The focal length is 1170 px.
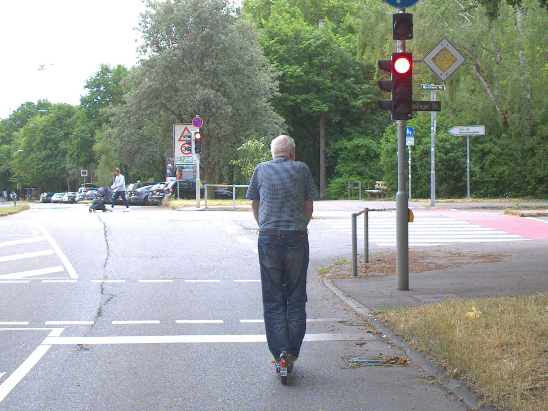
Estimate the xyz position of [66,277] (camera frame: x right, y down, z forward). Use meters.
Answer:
(-3.22, 1.11, 18.15)

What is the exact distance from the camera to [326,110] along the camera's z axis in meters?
63.7

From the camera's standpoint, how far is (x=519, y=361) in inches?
338

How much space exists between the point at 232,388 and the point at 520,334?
8.19ft

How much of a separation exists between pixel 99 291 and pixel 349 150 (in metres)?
49.2

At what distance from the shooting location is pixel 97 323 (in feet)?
41.8

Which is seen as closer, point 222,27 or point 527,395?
point 527,395

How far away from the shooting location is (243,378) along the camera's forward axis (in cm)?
932

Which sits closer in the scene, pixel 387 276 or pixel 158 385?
pixel 158 385

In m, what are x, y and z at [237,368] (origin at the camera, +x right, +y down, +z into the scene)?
(-0.31, 1.36, 9.85)

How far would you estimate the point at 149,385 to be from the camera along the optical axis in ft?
29.6

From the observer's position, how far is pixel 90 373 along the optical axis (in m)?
9.47

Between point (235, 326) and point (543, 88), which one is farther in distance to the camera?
point (543, 88)

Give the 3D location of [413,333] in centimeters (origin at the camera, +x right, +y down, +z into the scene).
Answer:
(131, 120, 1105)

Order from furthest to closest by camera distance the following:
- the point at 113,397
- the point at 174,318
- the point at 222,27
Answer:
the point at 222,27, the point at 174,318, the point at 113,397

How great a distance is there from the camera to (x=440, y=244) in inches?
1021

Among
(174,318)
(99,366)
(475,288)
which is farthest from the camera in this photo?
(475,288)

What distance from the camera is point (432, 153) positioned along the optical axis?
48122mm

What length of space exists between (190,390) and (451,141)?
129 feet

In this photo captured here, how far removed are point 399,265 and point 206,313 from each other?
714cm

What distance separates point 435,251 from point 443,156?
19398 mm

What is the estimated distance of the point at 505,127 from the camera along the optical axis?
4828cm

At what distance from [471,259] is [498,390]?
44.2 ft
